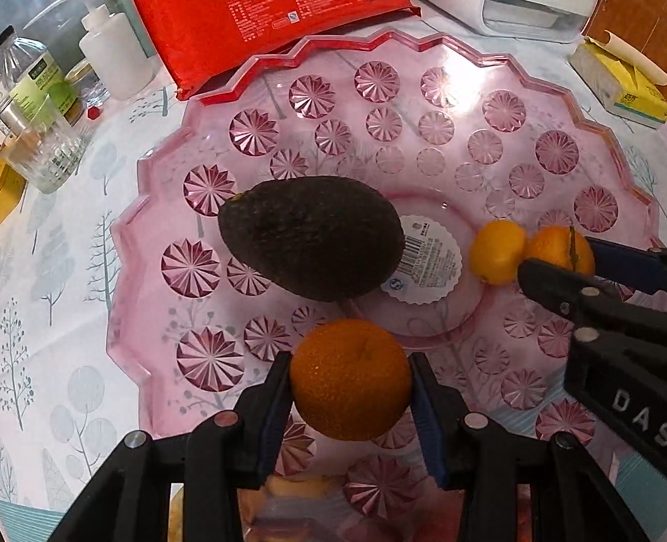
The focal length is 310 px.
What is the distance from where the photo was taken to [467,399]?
0.417 feet

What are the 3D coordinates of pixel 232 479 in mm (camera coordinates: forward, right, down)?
(62, -26, 51)

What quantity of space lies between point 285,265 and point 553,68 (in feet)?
1.311

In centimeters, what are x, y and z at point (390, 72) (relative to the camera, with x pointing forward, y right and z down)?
(16.9, 3.5, -12.8)

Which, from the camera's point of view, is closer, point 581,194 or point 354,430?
point 354,430

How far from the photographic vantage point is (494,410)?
0.384 feet

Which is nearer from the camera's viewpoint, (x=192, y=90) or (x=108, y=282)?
(x=108, y=282)

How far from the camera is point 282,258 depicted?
116 millimetres

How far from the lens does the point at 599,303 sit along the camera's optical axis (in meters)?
0.069

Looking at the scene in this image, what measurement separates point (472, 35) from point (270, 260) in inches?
14.58

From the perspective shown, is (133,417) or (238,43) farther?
(238,43)

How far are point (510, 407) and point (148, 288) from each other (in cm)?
16.5

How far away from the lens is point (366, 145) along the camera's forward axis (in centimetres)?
18.5

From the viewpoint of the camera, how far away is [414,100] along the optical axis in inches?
6.93

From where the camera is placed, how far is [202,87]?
0.240 metres

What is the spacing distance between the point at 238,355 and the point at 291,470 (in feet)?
0.172

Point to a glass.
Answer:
(43, 151)

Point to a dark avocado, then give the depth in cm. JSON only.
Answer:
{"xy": [312, 237], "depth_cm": 11.6}

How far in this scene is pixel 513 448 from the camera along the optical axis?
0.059 meters

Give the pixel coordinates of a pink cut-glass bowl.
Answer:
(399, 105)

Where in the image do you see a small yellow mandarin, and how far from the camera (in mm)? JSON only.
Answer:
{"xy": [496, 250], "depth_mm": 138}
